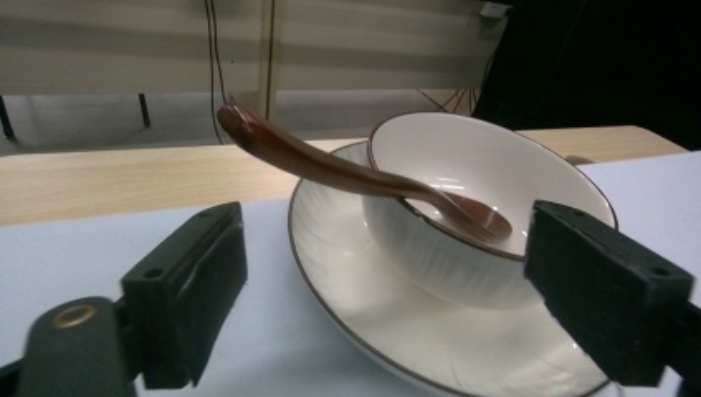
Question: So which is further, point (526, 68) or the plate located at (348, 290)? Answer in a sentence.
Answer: Measured from the camera, the farther of point (526, 68) and the plate located at (348, 290) is point (526, 68).

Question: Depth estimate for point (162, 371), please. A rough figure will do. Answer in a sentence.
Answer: From the lens, point (162, 371) is about 3 inches away.

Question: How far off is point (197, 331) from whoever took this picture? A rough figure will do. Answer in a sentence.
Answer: The depth of point (197, 331) is 3 inches.

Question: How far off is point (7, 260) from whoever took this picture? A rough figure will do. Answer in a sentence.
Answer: The image puts point (7, 260) at a depth of 6 inches.

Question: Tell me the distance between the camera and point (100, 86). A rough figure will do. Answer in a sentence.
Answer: The depth at point (100, 86) is 43 inches.

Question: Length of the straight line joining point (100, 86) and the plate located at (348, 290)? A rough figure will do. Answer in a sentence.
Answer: From point (100, 86) to the plate located at (348, 290) it is 49 inches.

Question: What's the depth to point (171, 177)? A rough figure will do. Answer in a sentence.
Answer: In this image, the depth of point (171, 177) is roughly 10 inches.

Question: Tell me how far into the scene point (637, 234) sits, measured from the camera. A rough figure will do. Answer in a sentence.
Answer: From the viewpoint of this photo, point (637, 234) is 11 inches away.

